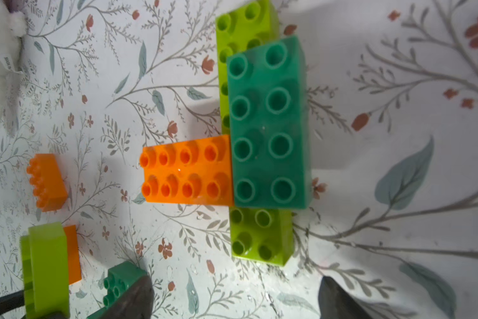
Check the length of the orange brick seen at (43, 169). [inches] 2.8 in
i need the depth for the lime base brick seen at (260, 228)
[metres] 0.111 m
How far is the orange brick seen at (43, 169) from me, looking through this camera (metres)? 0.269 m
